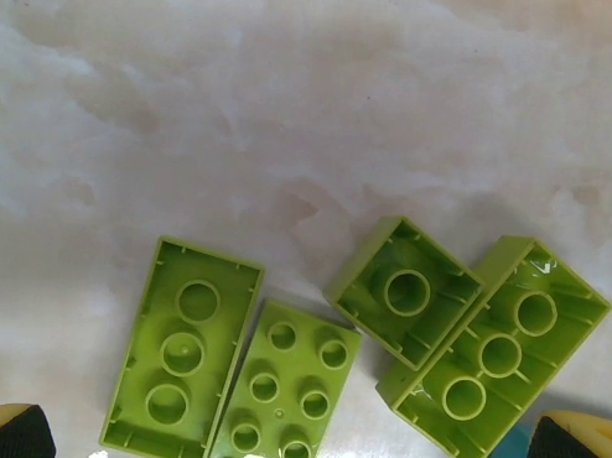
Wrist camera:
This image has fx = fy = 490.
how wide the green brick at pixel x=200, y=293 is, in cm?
3.1 centimeters
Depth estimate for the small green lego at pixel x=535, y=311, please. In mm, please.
143 millimeters
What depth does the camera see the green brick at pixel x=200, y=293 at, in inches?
5.7 inches
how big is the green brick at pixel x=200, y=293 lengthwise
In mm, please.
62 millimeters
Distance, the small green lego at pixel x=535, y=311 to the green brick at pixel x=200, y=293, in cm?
9.9 centimeters
